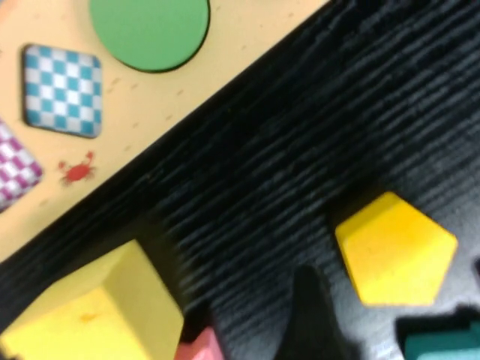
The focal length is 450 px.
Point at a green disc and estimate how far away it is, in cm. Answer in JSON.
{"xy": [151, 31], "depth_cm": 14.2}
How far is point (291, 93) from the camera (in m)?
0.151
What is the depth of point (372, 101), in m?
0.152
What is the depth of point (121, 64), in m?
0.152
